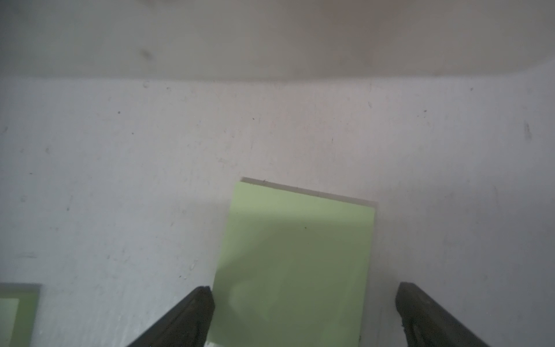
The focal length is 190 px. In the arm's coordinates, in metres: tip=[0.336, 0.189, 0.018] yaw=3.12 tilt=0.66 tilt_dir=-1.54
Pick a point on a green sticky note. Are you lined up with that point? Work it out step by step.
Green sticky note: at (290, 281)
Going straight down, the gripper lands at: (293, 290)
Gap right in the image ≈ -0.002 m
Gap up in the image ≈ 0.004 m
Image right, in the arm's axes = (cos(yaw), sin(yaw)) = (cos(3.12), sin(3.12)) = (-1.000, 0.022)
Image up, in the arm's axes = (-sin(yaw), cos(yaw)) = (-0.022, -1.000)
Move = gap right · image right + gap up · image up = -0.002 · (-1.000, 0.022) + 0.004 · (-0.022, -1.000) = (0.002, -0.004) m
Goal = tip + move = (0.336, 0.189) + (0.002, -0.004) = (0.338, 0.185) m
Distance to move = √(0.002² + (-0.004)²) = 0.004 m
Lined up (within 0.02 m)? 0.004 < 0.02, so yes
